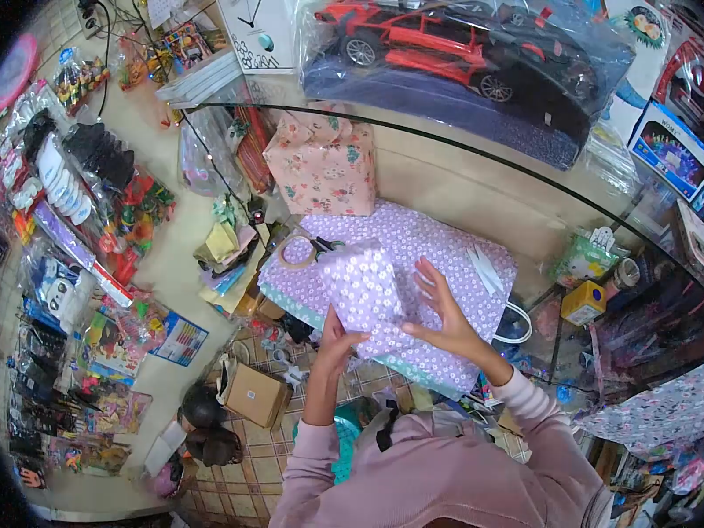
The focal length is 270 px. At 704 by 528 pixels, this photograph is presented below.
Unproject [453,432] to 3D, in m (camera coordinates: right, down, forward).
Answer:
(0.170, 0.291, 0.376)

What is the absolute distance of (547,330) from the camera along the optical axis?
0.557 m

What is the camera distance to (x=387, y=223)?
0.612 metres

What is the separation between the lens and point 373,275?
1.134ft

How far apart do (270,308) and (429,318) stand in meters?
0.787

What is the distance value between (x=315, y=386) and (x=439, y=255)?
1.195 feet

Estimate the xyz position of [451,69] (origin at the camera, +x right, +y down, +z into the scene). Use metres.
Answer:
(0.069, -0.140, 0.147)

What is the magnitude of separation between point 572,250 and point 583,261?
36 mm

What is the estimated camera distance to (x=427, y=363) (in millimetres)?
458

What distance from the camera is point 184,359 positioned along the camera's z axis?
1.214 meters

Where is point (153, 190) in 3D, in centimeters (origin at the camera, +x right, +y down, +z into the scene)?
(-64.7, -23.5, 67.8)

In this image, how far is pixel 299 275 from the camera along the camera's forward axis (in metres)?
0.580

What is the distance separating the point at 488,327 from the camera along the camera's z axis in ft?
1.557

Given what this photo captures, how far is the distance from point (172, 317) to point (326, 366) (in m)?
1.035

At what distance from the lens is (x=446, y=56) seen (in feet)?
0.460

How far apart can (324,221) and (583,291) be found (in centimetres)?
60.6

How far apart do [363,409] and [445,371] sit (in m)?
0.958

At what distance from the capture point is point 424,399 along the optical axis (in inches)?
46.99
